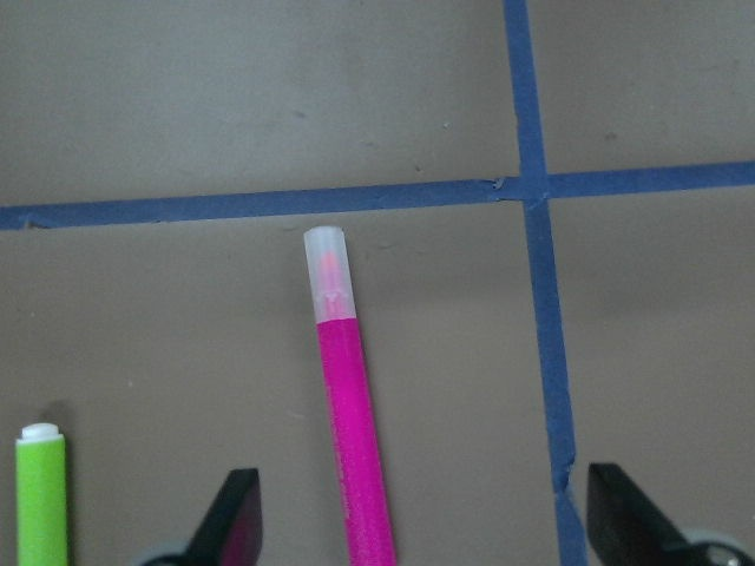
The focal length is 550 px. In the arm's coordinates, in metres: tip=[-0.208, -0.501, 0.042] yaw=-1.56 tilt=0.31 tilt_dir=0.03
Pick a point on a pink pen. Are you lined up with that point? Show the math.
Pink pen: pixel (352, 423)
Going straight down, the gripper lands at: (413, 461)
Gap right in the picture ≈ -0.022 m
Gap up in the picture ≈ 0.014 m
Picture right, in the arm's axes = (cos(yaw), sin(yaw)) = (cos(-1.56), sin(-1.56)) = (0.011, -1.000)
Picture up, in the arm's axes = (-sin(yaw), cos(yaw)) = (1.000, 0.011)
Move = gap right × picture right + gap up × picture up = -0.022 × (0.011, -1.000) + 0.014 × (1.000, 0.011) = (0.014, 0.022) m
Target = tip + move = (-0.208, -0.501) + (0.014, 0.022) = (-0.194, -0.479) m
Distance to move = √(0.014² + 0.022²) = 0.026 m
Lined up (within 0.02 m)? 0.026 ≥ 0.02, so no
